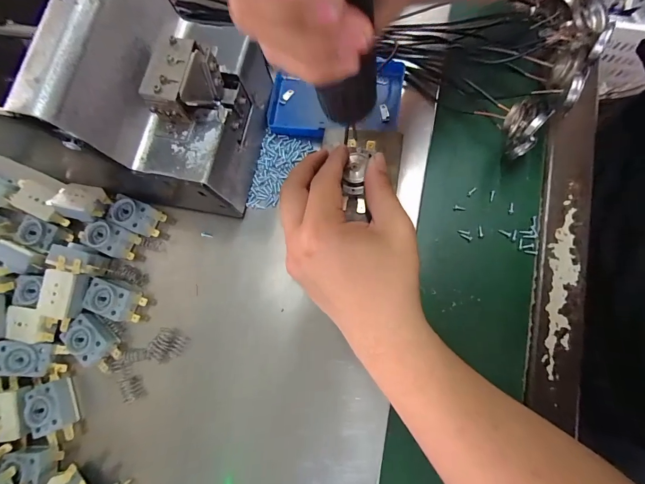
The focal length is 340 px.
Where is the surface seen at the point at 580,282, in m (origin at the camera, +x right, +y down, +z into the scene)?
(0.208, 0.032, 0.273)

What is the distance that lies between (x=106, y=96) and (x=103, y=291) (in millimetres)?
156

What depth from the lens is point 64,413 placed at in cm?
27.2

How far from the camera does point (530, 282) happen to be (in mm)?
279

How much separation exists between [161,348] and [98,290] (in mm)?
72

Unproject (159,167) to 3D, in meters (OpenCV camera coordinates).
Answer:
(-0.110, -0.051, 0.228)

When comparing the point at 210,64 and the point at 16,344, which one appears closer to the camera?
the point at 210,64

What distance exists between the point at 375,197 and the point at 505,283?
0.141 meters

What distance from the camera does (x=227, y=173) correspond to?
9.83 inches

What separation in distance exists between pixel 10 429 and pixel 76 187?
0.657 ft

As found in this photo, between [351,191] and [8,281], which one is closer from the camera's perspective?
[351,191]

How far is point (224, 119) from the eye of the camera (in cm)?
23.2

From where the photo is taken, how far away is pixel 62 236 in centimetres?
30.5

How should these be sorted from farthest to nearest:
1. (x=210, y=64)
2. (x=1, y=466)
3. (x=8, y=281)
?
(x=8, y=281), (x=1, y=466), (x=210, y=64)

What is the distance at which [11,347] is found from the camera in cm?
27.1

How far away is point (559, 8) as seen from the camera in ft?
0.846

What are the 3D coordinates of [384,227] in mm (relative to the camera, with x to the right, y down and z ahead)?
(41, -10, 225)

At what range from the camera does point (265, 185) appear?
0.299 m

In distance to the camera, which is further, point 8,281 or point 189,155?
point 8,281

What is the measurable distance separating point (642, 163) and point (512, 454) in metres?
0.229

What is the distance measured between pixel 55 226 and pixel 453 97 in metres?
0.372

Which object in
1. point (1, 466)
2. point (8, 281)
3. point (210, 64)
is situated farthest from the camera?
point (8, 281)

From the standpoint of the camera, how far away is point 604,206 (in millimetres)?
268
